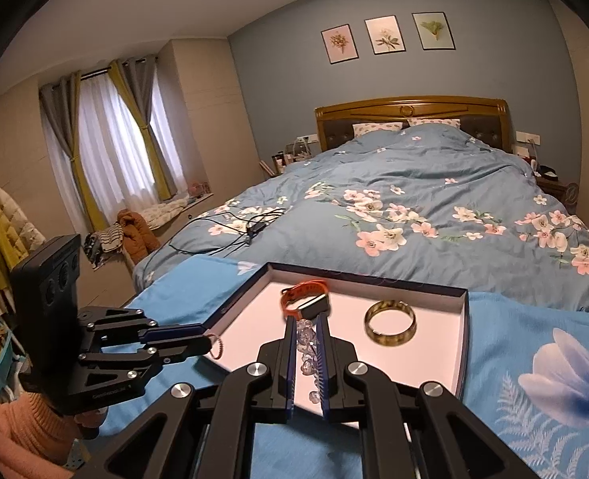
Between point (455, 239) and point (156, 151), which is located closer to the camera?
point (455, 239)

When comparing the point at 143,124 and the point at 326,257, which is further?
the point at 143,124

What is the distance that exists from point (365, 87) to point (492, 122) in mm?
1172

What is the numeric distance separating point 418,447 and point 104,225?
260.9cm

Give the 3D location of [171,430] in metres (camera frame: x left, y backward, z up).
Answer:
(0.035, -0.046, -0.051)

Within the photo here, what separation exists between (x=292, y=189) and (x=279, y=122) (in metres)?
1.747

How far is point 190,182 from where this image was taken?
2631mm

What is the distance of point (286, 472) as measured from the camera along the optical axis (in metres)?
0.135

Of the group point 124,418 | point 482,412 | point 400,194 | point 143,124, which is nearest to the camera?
point 482,412

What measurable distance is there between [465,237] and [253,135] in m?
2.840

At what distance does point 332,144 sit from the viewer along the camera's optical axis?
226.7 centimetres

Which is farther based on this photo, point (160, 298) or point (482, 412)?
point (160, 298)

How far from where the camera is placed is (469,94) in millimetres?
1386

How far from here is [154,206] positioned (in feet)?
7.278

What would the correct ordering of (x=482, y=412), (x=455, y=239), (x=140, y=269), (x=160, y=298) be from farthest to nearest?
(x=140, y=269), (x=455, y=239), (x=160, y=298), (x=482, y=412)

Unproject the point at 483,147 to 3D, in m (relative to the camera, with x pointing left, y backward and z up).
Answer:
(-1.307, -1.258, 0.692)

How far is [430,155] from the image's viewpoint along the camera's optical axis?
3.740 feet

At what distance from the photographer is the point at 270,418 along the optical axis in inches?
2.51

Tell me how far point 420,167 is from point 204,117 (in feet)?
7.331

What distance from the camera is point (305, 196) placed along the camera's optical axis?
0.838 meters

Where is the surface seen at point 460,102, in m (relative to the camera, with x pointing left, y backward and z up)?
(-1.334, -1.437, 1.172)

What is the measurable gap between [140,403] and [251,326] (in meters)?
0.194

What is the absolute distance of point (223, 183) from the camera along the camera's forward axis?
2.631 meters
